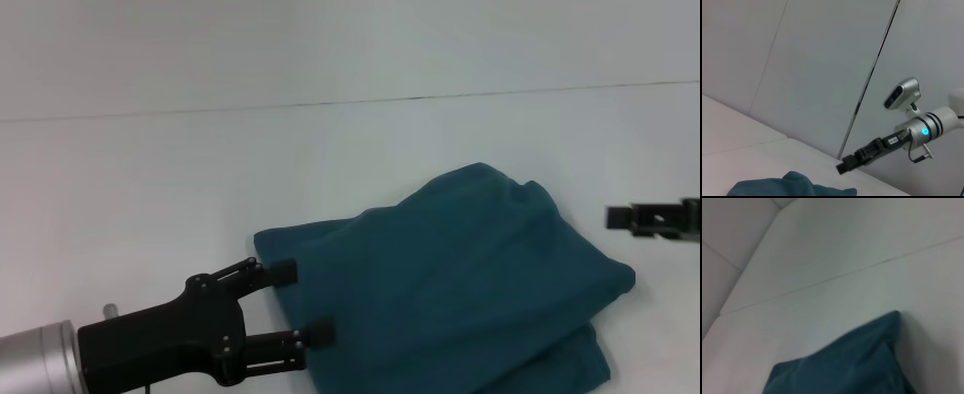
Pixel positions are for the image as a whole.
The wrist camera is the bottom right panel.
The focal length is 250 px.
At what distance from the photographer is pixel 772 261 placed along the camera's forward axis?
0.859 metres

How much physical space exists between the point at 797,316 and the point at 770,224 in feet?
2.524

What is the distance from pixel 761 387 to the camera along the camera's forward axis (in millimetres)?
475

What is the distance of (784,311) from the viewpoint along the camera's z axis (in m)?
0.593

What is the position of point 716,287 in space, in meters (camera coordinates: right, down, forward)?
(-0.458, -0.035, 0.962)

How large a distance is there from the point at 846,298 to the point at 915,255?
0.143 m

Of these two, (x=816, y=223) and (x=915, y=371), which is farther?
(x=816, y=223)

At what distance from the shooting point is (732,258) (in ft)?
3.351

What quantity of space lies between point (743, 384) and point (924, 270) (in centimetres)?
42.7

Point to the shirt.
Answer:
(845, 365)

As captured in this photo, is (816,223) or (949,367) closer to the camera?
(949,367)

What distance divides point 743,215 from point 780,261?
0.411m

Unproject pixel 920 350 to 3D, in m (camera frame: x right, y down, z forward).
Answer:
(0.105, 0.066, 0.308)

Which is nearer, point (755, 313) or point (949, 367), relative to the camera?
point (949, 367)

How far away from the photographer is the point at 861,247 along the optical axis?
53.7cm

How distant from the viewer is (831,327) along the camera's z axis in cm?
44.5

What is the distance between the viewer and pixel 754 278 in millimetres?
880

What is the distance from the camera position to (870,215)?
0.599m
